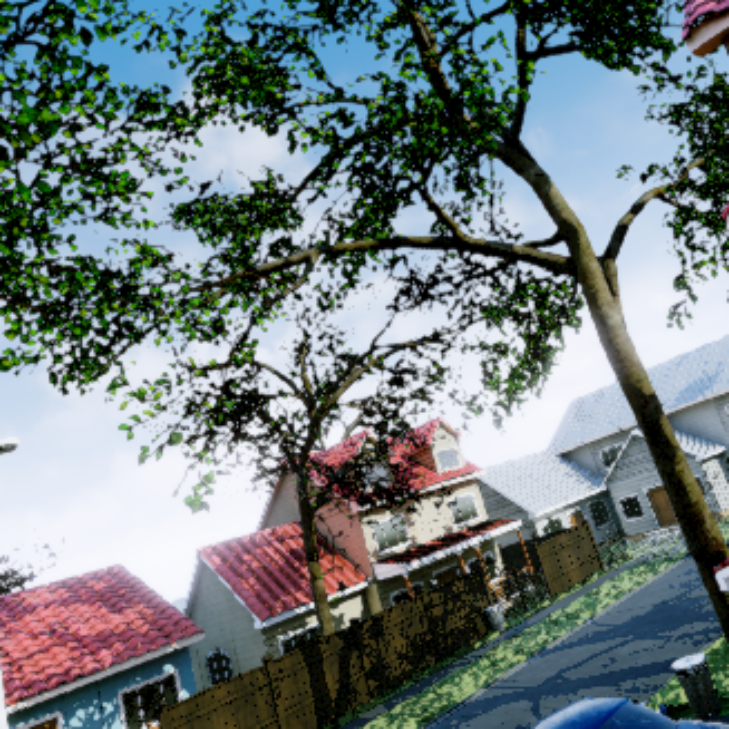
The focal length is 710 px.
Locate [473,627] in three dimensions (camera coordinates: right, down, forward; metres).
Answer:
(4.53, 10.05, 28.87)

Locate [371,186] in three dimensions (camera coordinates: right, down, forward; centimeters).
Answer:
(36, -598, 2322)

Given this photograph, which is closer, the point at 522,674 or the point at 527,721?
the point at 527,721

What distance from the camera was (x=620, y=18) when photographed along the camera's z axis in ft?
61.2

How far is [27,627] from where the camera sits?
27.0m

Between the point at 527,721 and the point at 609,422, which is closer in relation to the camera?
the point at 527,721

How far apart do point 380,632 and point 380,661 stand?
893mm

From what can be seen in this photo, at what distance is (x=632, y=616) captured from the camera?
78.5ft

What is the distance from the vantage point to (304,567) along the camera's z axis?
105ft

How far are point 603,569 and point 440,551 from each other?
9.14 meters

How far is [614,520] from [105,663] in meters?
30.6

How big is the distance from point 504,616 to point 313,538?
9.10 metres

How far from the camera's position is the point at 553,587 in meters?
32.5

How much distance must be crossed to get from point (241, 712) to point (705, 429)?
29418mm

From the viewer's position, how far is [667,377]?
145ft

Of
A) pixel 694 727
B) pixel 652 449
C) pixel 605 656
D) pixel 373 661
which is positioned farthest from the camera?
pixel 373 661

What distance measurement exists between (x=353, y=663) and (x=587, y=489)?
23.1 meters

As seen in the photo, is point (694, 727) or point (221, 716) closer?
point (694, 727)

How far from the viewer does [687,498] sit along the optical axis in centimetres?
1633

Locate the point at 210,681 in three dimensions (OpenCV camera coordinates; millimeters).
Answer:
(-5852, 12618, 32169)

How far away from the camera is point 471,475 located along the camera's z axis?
36.8 m

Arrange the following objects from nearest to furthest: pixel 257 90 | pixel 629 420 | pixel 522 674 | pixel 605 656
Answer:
1. pixel 257 90
2. pixel 605 656
3. pixel 522 674
4. pixel 629 420

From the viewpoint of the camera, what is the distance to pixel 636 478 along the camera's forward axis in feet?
132
